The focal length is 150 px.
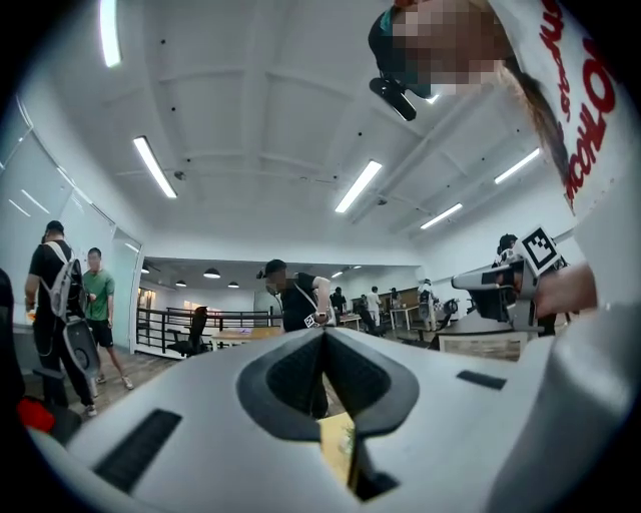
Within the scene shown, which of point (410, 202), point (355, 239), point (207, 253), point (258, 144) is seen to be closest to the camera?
point (258, 144)

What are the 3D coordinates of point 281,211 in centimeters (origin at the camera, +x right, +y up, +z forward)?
(-98.7, 108.0, 361.2)

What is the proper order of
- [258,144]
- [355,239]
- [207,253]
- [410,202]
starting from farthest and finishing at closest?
[355,239]
[410,202]
[207,253]
[258,144]

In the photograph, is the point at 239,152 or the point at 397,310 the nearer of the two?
the point at 239,152

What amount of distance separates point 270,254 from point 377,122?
3.154 m

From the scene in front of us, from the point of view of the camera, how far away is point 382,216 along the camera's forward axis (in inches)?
161.88

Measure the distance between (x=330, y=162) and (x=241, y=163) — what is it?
66.07 inches

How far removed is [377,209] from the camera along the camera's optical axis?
3.819 metres

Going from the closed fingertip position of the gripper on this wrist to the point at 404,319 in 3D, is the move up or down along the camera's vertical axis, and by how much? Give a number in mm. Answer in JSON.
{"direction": "down", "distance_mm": 2214}

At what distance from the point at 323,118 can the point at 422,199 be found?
9.953ft

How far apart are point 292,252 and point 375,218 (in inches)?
100.92

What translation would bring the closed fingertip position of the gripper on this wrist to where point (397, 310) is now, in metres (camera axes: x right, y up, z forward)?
(2.566, -1.823, 4.553)

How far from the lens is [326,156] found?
2.536 meters

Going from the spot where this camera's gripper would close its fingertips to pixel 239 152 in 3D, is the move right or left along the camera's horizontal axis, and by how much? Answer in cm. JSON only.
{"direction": "left", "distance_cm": 145.4}

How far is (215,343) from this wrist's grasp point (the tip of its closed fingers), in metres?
2.241

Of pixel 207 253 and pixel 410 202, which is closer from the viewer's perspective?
pixel 207 253

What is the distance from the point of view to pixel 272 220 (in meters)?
3.457

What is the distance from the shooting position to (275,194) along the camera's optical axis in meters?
3.265

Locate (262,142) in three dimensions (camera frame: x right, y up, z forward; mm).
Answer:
(-996, 1914, 2120)

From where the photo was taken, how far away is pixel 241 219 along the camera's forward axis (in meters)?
3.204

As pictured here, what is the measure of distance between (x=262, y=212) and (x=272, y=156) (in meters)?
1.410

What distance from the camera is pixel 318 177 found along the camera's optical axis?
9.613 ft

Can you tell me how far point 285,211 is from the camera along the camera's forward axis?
11.980ft

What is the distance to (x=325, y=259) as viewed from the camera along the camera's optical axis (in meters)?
3.570

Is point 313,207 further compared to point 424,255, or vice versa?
point 424,255

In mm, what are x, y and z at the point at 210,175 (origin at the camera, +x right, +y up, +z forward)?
(-2214, 1590, 2412)

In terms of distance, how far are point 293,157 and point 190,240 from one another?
275.6 centimetres
